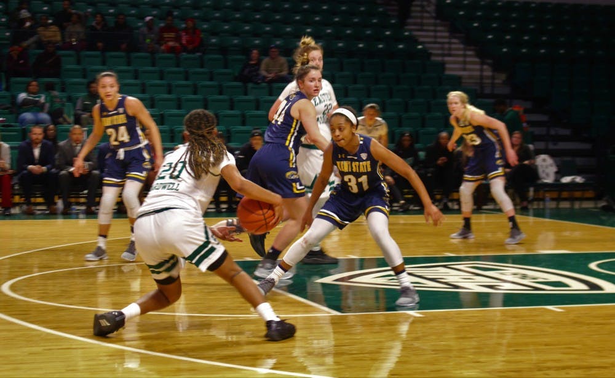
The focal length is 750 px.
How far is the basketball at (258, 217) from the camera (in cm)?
502.7
